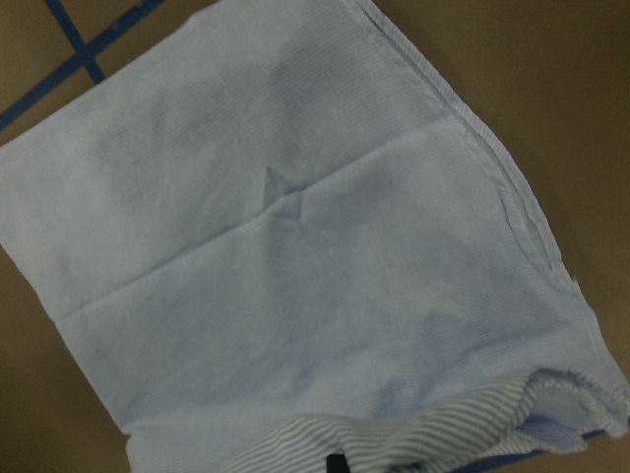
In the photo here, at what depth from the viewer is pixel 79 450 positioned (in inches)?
15.66

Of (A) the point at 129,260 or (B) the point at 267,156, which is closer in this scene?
(B) the point at 267,156

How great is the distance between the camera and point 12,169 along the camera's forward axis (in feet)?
1.109

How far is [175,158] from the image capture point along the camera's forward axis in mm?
308

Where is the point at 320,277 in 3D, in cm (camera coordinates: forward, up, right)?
(31.2, -2.9, 0.3)

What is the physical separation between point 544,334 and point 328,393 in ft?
0.492

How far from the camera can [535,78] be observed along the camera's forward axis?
0.266 meters

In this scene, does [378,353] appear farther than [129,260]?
No

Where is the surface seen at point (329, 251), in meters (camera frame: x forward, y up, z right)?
(0.307, -0.011, 0.009)

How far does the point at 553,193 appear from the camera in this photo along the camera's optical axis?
0.279 m

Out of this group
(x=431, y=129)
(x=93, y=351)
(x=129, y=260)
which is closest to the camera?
(x=431, y=129)

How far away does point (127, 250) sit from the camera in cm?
33.3

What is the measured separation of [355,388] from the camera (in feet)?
1.046

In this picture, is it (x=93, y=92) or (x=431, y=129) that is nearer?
(x=431, y=129)

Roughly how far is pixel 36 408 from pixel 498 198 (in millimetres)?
413

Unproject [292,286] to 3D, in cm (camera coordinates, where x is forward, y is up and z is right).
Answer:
(31.7, -3.6, -1.6)

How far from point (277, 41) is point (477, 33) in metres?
0.119

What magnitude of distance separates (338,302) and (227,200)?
102mm

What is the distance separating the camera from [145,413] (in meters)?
0.367

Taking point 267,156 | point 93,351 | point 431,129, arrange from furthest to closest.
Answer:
1. point 93,351
2. point 267,156
3. point 431,129

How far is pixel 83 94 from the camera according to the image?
31.9cm

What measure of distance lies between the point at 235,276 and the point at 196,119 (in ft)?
0.360

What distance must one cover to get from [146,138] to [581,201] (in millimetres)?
283
